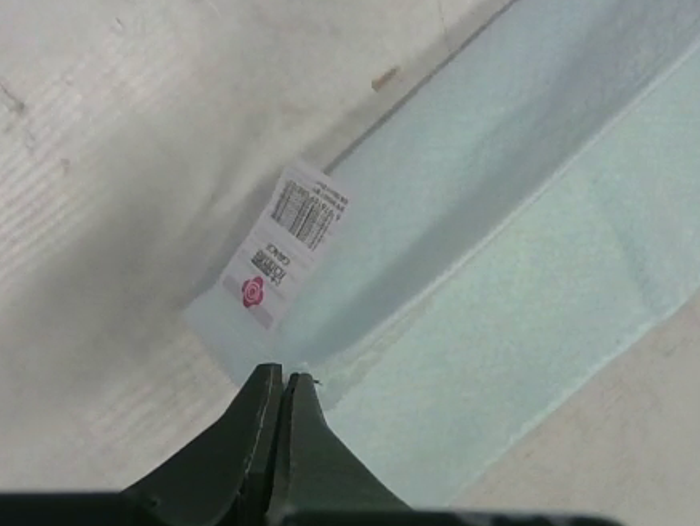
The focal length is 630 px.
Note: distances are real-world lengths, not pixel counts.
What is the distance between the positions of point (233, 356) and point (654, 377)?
0.201 meters

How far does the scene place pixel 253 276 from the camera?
21.6 centimetres

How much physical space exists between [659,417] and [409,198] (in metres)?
0.174

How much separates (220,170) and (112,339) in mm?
69

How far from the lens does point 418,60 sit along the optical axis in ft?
0.774

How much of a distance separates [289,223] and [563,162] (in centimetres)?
11.0

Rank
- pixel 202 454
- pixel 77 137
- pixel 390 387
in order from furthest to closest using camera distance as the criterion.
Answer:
1. pixel 390 387
2. pixel 77 137
3. pixel 202 454

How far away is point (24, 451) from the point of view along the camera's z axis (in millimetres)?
207

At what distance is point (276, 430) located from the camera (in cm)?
10.2

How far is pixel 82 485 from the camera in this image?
0.708 feet

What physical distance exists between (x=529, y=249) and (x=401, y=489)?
111 millimetres

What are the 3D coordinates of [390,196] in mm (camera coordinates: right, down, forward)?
(14, -23, 230)

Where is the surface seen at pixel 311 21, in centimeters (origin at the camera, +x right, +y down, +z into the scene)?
(-1.3, -8.2, 22.1)

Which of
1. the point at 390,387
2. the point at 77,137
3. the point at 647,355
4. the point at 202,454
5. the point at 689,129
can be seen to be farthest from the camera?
the point at 647,355

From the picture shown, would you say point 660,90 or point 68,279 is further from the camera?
point 660,90

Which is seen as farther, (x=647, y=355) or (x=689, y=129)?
(x=647, y=355)

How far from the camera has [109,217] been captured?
8.15 inches

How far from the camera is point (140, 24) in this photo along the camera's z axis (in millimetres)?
202

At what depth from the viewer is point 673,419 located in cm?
30.7

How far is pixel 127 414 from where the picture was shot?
0.218m

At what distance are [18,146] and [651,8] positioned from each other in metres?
0.238

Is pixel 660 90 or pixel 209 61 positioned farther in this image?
pixel 660 90

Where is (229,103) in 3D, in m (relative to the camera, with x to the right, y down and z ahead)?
(-0.041, -0.054, 0.216)
